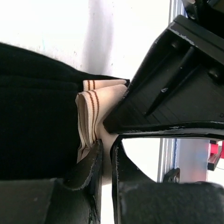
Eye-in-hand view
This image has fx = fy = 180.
How much left-right adjustment before the fingers are lined up with the black underwear located at (x=23, y=117)? Roughly is fine. Reply in plain English. Answer: For the fingers to line up with the black underwear located at (x=23, y=117), the hand should shift 0.05 m to the left.
